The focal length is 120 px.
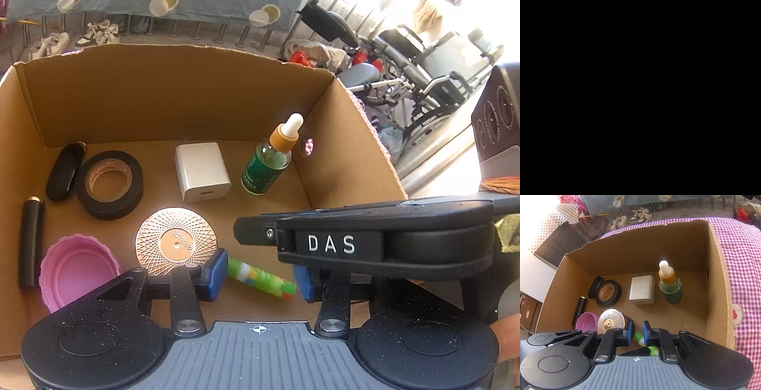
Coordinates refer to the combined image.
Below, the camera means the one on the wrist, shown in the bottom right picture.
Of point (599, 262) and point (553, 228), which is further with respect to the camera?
point (553, 228)

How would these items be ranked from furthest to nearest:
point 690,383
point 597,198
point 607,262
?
1. point 597,198
2. point 607,262
3. point 690,383

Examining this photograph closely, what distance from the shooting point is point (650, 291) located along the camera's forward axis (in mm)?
205

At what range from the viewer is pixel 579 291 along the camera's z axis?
0.269 m

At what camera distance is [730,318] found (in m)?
0.080

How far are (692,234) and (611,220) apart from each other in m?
1.655

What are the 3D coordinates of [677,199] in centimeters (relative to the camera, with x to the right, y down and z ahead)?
(40.3, -99.4, 94.6)

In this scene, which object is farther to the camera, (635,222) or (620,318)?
(635,222)

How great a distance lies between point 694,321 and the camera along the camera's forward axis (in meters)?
0.179

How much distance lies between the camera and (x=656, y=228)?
15.3 cm

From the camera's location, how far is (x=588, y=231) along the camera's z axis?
142.9cm

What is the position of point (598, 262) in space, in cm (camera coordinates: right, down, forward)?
(-9.4, -6.7, 25.2)

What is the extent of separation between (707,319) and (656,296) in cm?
10.1

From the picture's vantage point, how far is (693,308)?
190 mm

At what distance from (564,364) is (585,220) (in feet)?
6.101

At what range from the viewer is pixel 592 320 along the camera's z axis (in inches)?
8.64

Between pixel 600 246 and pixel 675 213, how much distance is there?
1.233 metres
